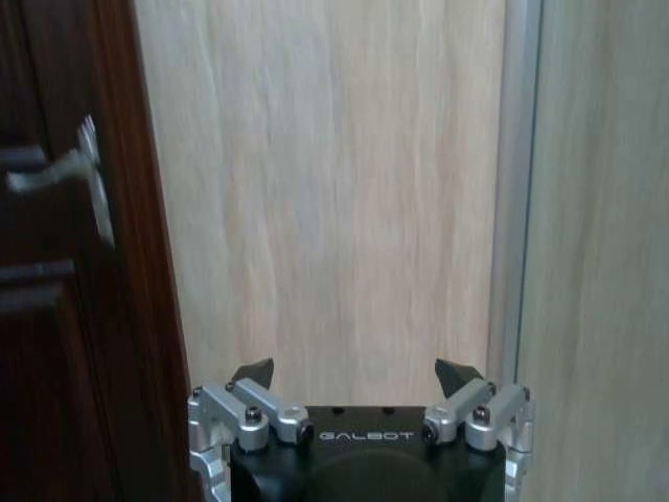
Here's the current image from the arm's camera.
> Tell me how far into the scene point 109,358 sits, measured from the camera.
about 0.573 meters
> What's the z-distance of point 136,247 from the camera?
about 0.449 meters
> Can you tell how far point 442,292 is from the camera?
about 0.523 meters
